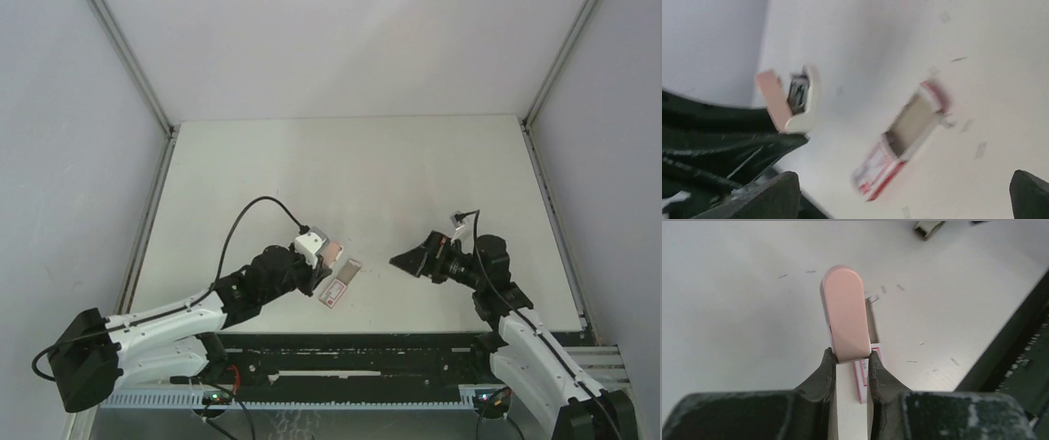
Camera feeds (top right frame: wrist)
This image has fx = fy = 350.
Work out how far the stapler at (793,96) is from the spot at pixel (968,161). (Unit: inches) 6 in.
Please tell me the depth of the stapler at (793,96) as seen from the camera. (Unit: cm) 30 cm.
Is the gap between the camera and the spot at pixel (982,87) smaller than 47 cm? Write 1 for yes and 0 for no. 1
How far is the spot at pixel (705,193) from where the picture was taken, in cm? 32 cm.
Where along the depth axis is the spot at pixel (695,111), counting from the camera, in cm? 31 cm.
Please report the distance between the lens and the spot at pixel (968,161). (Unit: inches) 10 in.
